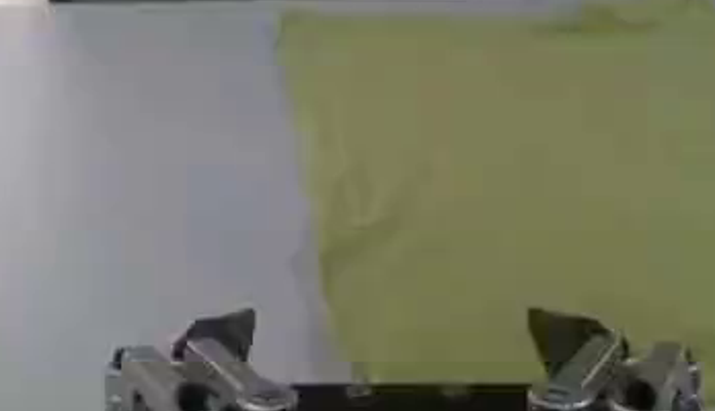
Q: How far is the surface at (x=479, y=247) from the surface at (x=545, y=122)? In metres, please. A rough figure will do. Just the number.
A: 0.14
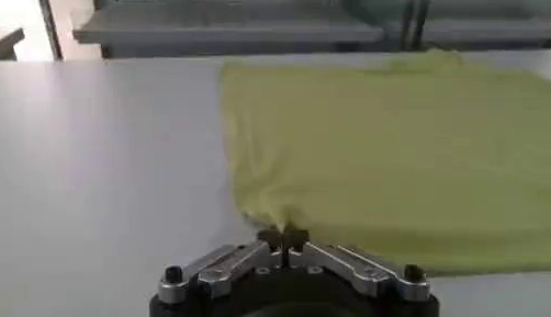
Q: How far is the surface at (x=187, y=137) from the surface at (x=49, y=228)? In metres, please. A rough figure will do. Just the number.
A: 0.16
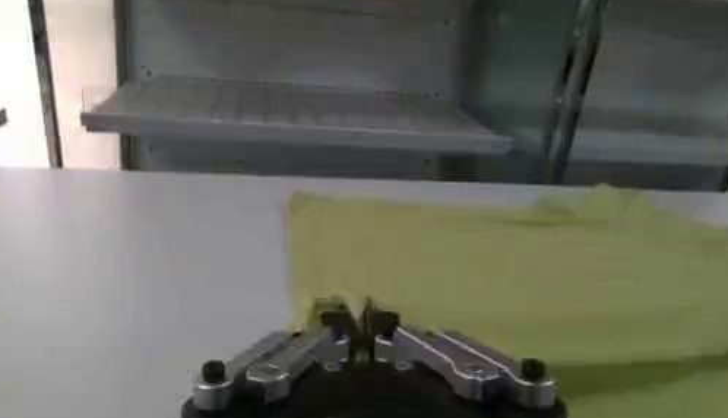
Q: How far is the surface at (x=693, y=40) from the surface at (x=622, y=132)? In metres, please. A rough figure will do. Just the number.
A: 0.54
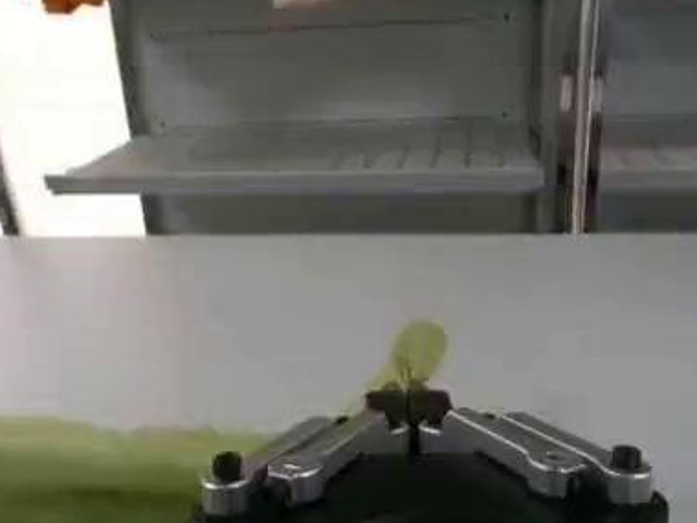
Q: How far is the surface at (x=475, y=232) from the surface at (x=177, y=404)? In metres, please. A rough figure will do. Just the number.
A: 1.11
